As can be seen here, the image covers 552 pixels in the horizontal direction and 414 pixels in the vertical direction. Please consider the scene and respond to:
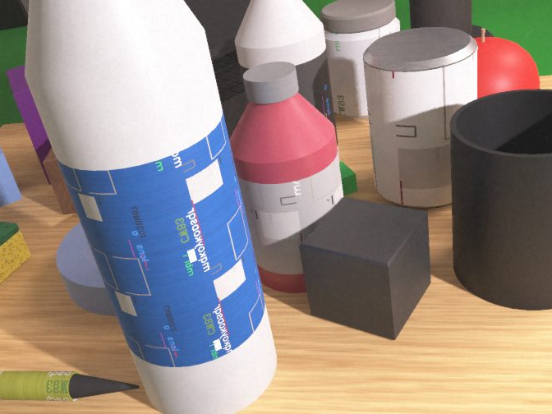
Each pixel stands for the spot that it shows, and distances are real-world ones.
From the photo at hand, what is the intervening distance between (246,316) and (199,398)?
0.162 feet

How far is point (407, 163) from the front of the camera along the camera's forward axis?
442 mm

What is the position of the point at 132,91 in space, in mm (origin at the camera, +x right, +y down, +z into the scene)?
(-53, -43, 237)

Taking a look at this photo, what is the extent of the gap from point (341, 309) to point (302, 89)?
0.612ft

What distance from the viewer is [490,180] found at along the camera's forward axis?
0.330 m

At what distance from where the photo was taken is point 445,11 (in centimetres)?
60.7

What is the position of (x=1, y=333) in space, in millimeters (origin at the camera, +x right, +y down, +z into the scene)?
(-181, 84, 418)

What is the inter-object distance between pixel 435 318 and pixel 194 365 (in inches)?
5.63

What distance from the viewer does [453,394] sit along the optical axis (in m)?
0.321

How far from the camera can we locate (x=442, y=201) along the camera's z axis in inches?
17.85

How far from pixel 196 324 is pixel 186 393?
0.045 meters

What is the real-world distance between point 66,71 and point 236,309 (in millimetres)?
135

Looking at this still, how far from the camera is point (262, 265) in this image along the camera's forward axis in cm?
40.7

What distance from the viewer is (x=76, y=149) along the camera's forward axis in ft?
0.826

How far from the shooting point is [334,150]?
14.82 inches

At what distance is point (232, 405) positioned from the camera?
32.9 centimetres

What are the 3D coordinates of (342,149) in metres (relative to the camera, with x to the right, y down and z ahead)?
(0.058, -0.050, 0.560)
